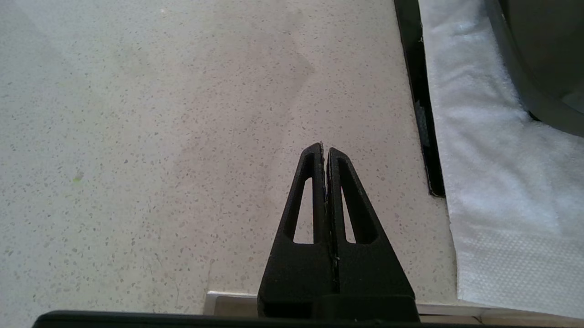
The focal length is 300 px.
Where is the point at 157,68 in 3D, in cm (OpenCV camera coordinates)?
(-15.3, -11.2, 33.2)

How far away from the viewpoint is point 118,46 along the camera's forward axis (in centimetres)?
34.8

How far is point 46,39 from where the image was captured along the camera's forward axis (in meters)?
0.351

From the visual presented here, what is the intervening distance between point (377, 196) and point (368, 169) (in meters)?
0.028

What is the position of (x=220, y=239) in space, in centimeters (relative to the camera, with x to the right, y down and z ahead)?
(-5.9, 5.9, 24.2)

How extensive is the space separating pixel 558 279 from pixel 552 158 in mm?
114

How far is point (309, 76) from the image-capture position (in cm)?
33.3

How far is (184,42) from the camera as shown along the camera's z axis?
1.162ft

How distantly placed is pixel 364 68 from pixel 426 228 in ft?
0.629

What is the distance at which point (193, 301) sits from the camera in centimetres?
22.0

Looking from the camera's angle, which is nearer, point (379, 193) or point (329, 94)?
point (379, 193)

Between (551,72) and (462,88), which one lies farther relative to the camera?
(462,88)

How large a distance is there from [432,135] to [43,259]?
1.184 feet

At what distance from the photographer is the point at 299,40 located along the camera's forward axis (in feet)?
1.184

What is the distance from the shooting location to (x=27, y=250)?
23.5cm

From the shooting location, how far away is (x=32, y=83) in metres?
0.318

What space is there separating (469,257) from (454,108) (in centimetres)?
15.6

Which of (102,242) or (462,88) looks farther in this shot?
(462,88)

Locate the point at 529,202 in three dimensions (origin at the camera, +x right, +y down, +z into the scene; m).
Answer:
(0.211, 0.030, 0.261)

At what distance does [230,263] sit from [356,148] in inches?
6.19

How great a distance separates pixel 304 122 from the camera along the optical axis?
0.302m
